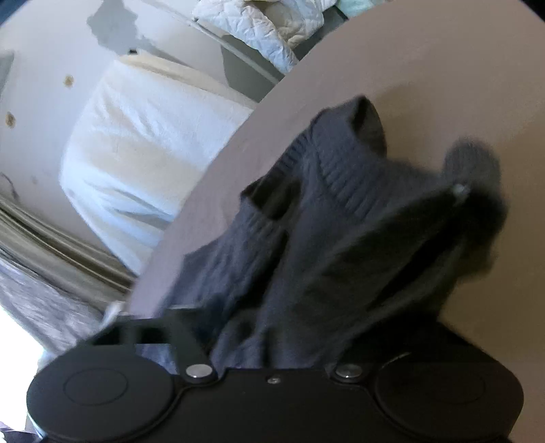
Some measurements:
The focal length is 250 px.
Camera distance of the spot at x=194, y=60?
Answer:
around 90.3 cm
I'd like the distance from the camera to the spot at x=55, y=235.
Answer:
around 101.8 cm
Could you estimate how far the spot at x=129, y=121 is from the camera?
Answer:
around 70.4 cm
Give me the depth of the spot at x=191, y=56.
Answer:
around 89.0 cm
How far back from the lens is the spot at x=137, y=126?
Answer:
around 71.7 cm
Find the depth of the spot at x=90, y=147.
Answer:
around 70.7 cm
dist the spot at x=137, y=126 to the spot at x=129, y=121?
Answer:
around 3.8 cm
